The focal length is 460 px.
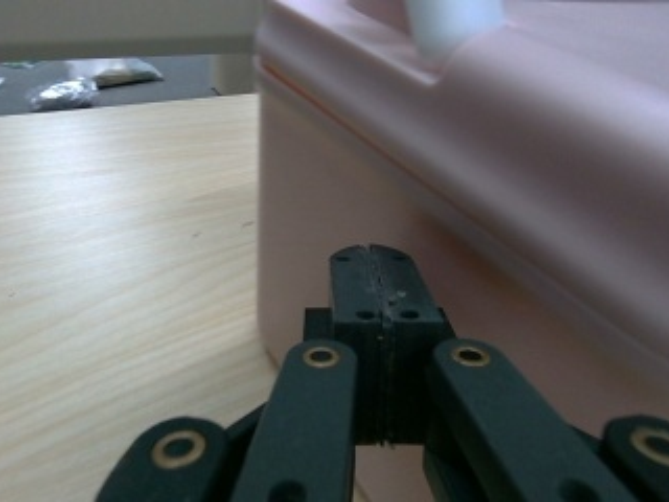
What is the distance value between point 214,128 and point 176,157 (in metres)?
0.084

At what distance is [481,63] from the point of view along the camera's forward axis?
0.087 metres

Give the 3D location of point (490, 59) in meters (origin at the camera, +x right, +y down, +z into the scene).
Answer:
(0.029, -0.036, 0.086)

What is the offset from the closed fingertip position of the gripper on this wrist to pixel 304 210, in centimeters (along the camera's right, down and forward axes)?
(-2.1, -2.4, 7.0)

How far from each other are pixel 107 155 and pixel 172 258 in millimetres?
173

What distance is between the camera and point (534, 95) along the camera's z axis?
79 mm

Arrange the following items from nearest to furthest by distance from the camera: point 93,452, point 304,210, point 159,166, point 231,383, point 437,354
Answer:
point 437,354, point 304,210, point 93,452, point 231,383, point 159,166

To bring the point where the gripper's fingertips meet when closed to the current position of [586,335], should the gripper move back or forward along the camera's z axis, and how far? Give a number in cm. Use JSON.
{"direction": "back", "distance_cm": 3.1}

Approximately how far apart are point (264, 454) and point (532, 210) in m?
0.062

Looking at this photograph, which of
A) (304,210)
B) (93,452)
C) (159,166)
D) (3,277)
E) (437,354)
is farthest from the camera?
(159,166)

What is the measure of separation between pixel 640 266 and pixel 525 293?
2.3 centimetres

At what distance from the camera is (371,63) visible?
0.111m

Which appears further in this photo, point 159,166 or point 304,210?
point 159,166

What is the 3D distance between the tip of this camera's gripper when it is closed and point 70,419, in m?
0.184

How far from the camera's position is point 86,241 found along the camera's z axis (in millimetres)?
321

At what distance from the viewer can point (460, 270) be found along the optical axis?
107mm

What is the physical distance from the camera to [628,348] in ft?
0.250

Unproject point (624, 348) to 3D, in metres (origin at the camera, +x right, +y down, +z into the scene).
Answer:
(0.049, 0.016, 0.077)

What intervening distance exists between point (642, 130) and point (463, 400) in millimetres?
50

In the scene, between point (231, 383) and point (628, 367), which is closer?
point (628, 367)

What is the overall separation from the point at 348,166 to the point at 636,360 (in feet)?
0.314

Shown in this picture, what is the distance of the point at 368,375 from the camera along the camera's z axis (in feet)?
0.267

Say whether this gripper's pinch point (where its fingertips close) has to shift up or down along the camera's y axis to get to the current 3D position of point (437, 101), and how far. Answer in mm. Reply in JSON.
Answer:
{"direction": "up", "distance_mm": 38}

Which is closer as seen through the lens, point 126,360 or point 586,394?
point 586,394

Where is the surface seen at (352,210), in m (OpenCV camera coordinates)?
(0.006, -0.014, 0.156)

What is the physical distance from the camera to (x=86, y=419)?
0.709 ft

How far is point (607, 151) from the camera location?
0.072 metres
